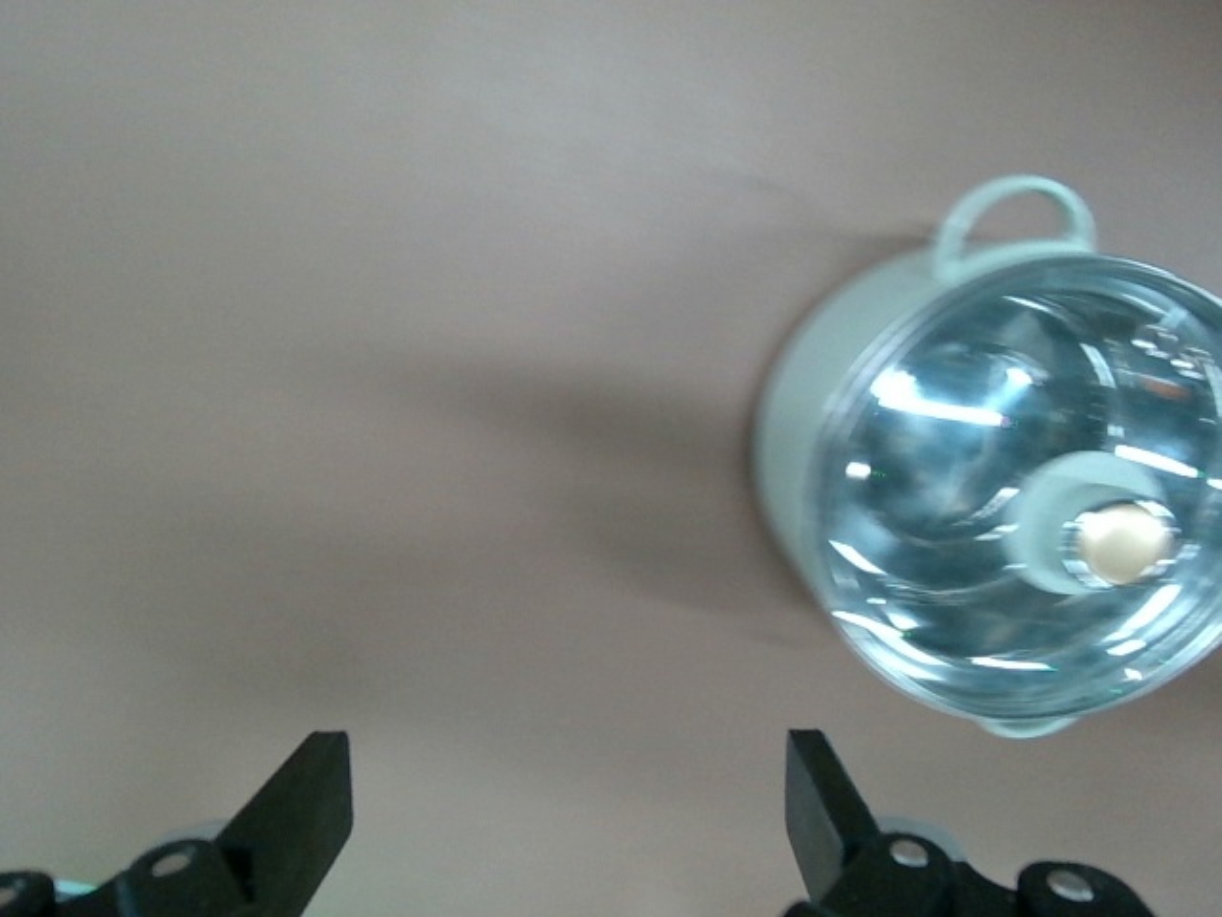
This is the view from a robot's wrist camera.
Any idea how wide the tan knob is? [millimeters] -> approx. 42 millimeters
Which object, the tan knob or the lid, has more distance to the camera? -> the lid
